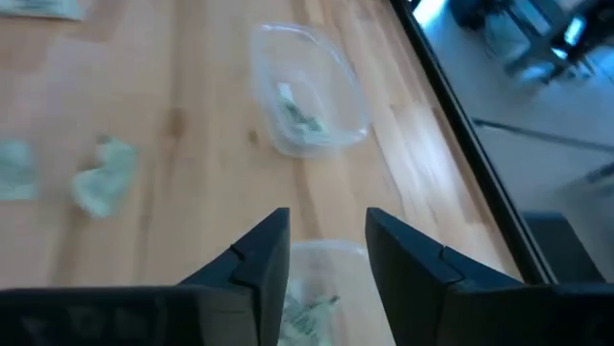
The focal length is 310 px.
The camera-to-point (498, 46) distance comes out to 3.09 metres.
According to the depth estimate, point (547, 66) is 3.04 metres from the camera.
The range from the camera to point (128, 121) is 0.25 metres.
